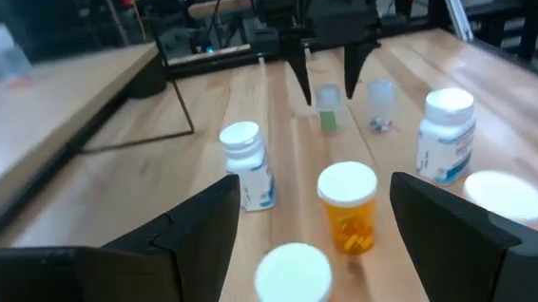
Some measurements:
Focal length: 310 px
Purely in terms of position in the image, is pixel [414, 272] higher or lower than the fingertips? lower
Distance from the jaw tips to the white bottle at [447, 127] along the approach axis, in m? about 0.159 m
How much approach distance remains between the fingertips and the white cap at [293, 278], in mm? about 37 mm
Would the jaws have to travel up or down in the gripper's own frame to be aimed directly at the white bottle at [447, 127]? down
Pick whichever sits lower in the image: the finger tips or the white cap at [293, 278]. the white cap at [293, 278]
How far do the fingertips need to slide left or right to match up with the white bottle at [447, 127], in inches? 5.1 in right
